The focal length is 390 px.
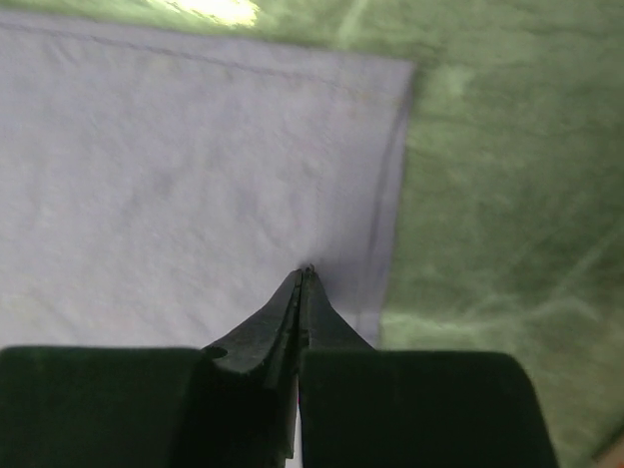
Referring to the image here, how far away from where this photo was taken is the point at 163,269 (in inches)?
6.20

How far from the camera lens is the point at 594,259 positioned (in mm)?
140

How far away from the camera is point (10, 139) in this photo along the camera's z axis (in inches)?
5.38

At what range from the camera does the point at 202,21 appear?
0.376 ft

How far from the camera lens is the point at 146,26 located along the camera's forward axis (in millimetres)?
116

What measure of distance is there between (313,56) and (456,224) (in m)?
0.07

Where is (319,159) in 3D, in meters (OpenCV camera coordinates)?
(0.003, -0.025, 0.131)

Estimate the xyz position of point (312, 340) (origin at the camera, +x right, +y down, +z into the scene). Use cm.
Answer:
(0.0, 2.3, 8.3)

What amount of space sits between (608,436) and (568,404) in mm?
30

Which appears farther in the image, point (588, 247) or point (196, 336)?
point (196, 336)

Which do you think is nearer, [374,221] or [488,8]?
[488,8]

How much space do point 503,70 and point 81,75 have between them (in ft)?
0.43

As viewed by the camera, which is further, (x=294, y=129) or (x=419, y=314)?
(x=419, y=314)

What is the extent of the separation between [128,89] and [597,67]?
0.14 m

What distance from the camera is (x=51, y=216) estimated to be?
0.15 metres

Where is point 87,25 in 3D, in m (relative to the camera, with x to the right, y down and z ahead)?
(-0.068, -0.063, 0.118)

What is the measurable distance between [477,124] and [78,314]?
0.581 feet

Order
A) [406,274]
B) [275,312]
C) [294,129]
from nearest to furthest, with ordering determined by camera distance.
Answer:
[275,312] < [294,129] < [406,274]

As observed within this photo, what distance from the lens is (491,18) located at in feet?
0.35

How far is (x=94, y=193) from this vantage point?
0.14 m

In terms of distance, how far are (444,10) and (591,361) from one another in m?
0.15

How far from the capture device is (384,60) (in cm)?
11.5

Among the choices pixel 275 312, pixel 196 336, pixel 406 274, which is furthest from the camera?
pixel 196 336
